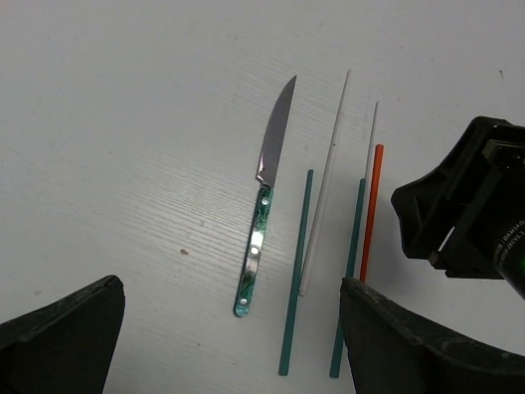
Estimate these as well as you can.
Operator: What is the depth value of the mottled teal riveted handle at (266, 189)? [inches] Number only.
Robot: 13.9
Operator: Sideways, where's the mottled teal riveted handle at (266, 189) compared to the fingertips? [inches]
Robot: right by 1.0
